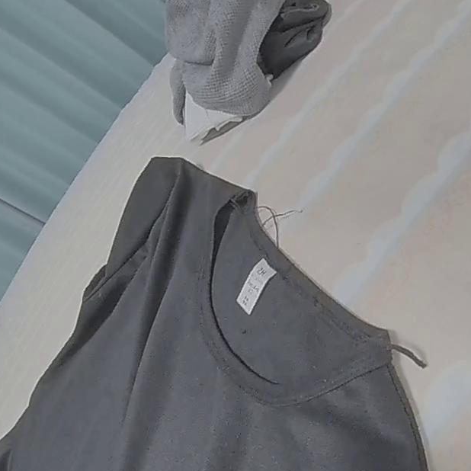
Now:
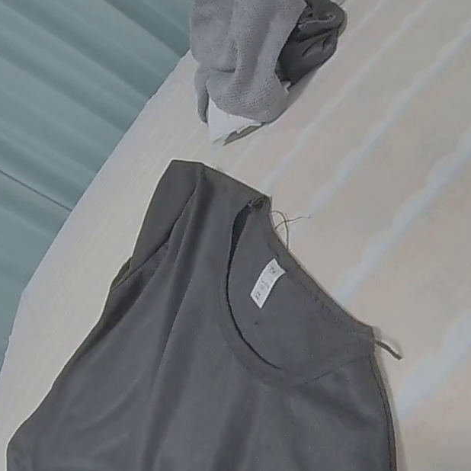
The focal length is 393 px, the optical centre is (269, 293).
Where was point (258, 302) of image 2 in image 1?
[246, 308]
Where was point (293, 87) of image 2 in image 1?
[276, 79]
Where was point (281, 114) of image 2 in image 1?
[264, 107]
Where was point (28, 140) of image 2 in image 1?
[1, 151]
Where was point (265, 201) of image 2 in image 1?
[250, 196]
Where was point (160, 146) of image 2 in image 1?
[135, 151]
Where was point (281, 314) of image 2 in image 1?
[274, 320]
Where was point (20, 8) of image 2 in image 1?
out of view
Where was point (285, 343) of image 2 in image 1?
[281, 354]
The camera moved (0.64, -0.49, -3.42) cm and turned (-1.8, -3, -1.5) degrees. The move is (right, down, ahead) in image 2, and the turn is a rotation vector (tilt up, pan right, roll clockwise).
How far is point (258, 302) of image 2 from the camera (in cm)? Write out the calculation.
Same point in image 1: (246, 308)
Lens distortion: small
Without the rotation = (246, 308) rotated by (1.8, 3, 1.5) degrees = (266, 295)
Shift in x = 266 - 258 = 8 px, too small to triangulate
Depth by eye ≈ 27.2 cm
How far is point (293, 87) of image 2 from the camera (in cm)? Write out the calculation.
Same point in image 1: (276, 79)
Lens distortion: too large to triangulate
Depth by eye ≈ 39.1 cm
